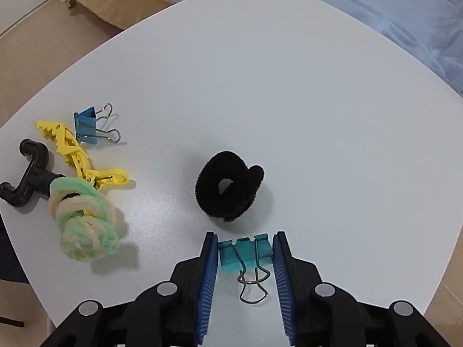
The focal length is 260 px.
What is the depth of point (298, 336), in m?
0.065
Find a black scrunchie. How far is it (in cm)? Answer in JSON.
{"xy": [230, 204], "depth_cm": 12.5}
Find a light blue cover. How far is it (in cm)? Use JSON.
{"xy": [433, 20], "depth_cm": 42.3}
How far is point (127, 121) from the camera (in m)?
0.167
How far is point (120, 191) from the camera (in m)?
0.145
